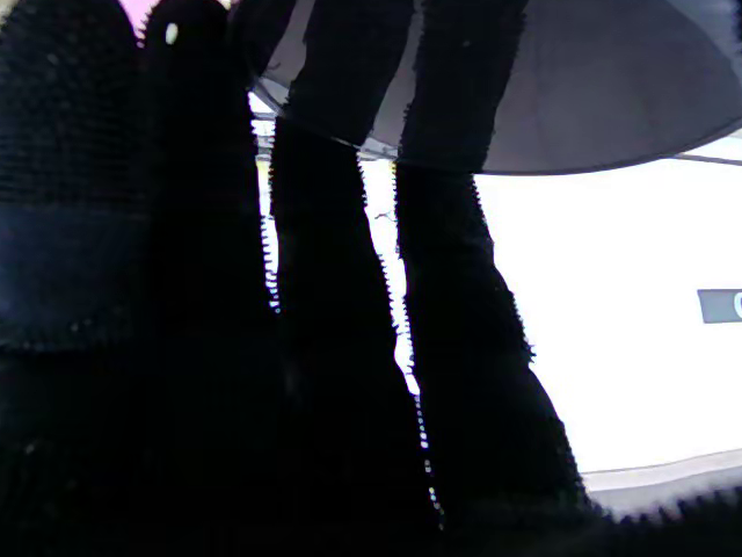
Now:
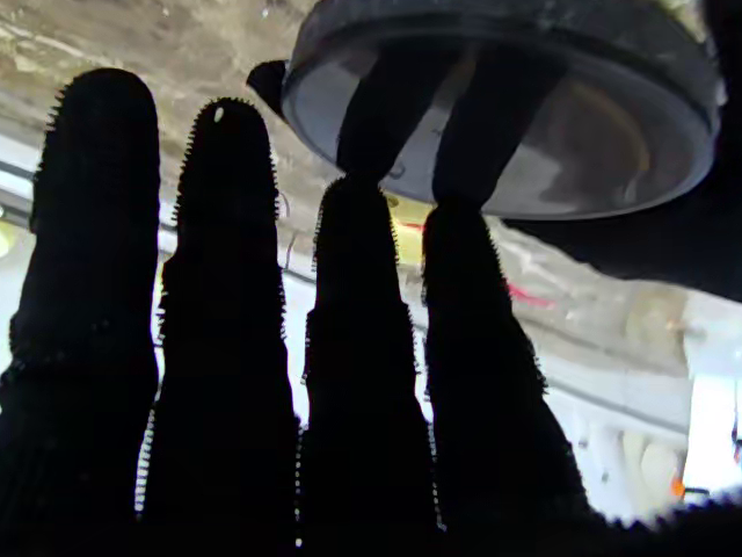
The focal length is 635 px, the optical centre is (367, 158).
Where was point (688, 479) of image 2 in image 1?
out of view
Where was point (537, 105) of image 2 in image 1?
on the gripper
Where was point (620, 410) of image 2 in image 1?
out of view
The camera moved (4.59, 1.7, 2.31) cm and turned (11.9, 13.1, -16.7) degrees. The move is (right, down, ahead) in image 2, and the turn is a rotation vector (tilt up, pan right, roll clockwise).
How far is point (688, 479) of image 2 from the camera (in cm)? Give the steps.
In image 1: out of view, so can't triangulate
Estimated depth: about 95.3 cm
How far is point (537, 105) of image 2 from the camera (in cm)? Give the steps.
In image 1: it moves with the camera, so can't triangulate
Estimated depth: about 10.2 cm
